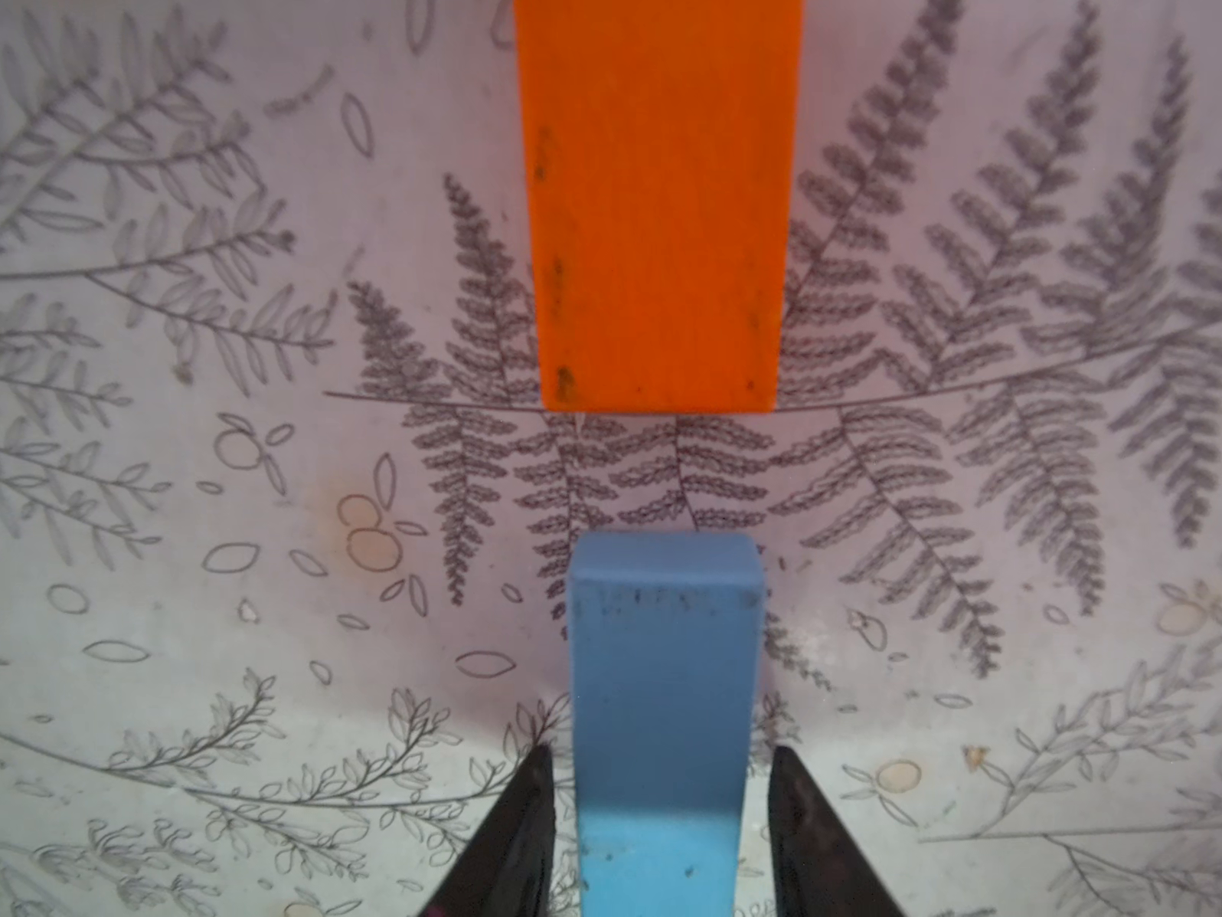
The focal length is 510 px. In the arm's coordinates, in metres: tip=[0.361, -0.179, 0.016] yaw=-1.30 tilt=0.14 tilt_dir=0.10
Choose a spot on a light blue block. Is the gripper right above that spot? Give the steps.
Light blue block: pixel (666, 673)
Going straight down, the gripper lands at: (666, 765)
Gap right in the picture ≈ 0.000 m
Gap up in the picture ≈ 0.029 m
Picture right, in the arm's axes = (cos(yaw), sin(yaw)) = (cos(-1.30), sin(-1.30)) = (0.267, -0.964)
Picture up, in the arm's axes = (-sin(yaw), cos(yaw)) = (0.964, 0.267)
Move = gap right · picture right + gap up · picture up = 0.000 · (0.267, -0.964) + 0.029 · (0.964, 0.267) = (0.028, 0.008) m
Goal = tip + move = (0.361, -0.179) + (0.028, 0.008) = (0.389, -0.171) m
Distance to move = √(0.028² + 0.008²) = 0.029 m
Lined up (within 0.02 m)? 0.029 ≥ 0.02, so no
